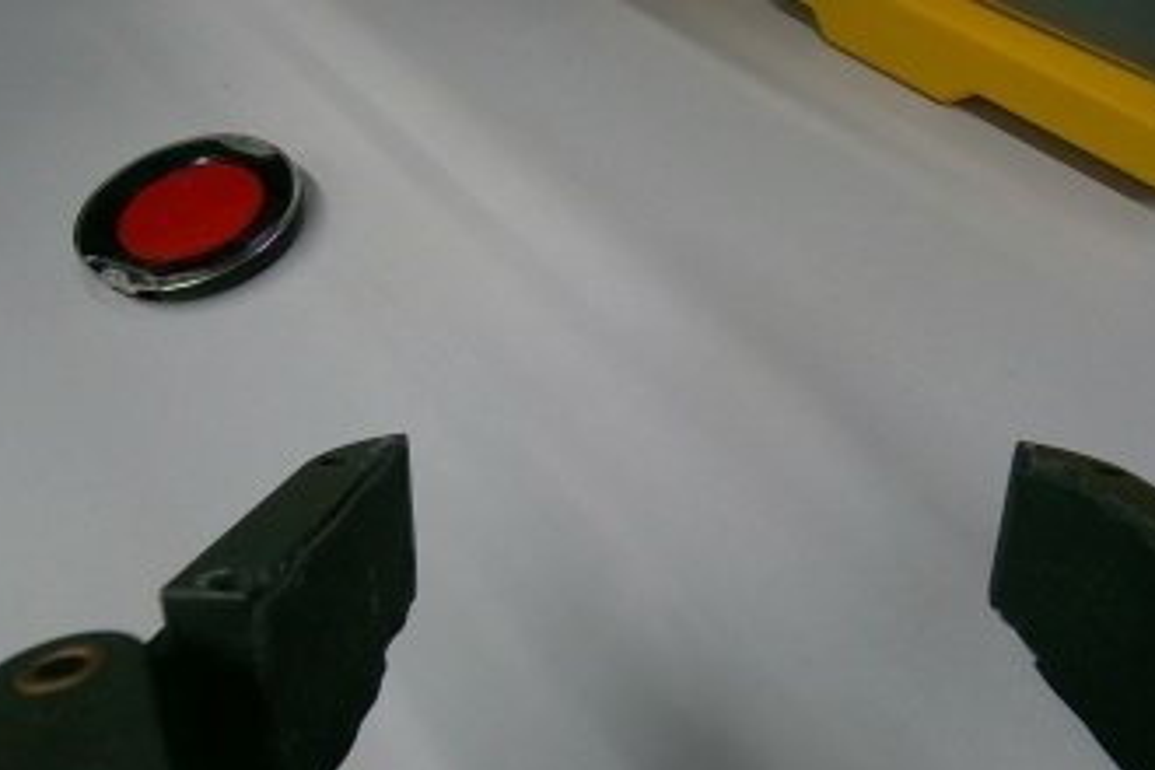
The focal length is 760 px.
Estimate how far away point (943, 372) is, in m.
0.179
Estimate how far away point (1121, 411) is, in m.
0.170
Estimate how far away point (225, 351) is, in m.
0.197
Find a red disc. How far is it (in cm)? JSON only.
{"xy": [183, 218], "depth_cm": 21.4}
